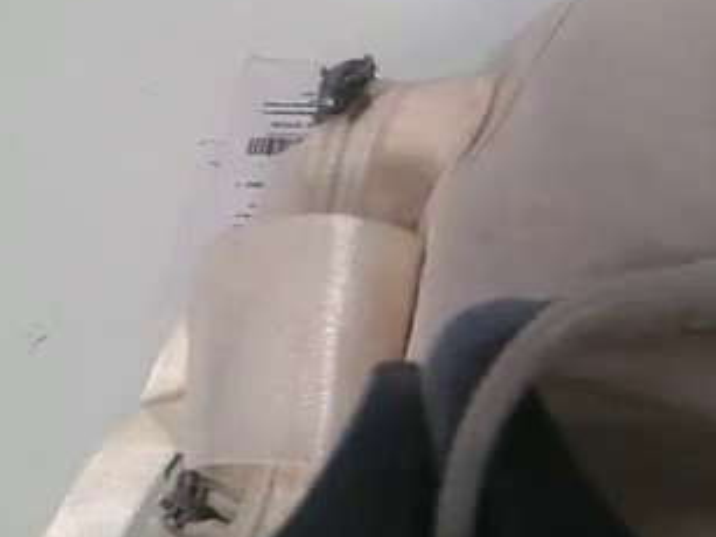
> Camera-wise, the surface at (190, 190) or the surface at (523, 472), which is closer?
The surface at (523, 472)
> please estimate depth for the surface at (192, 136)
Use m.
0.495 m
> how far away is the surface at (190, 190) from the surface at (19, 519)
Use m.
0.140 m
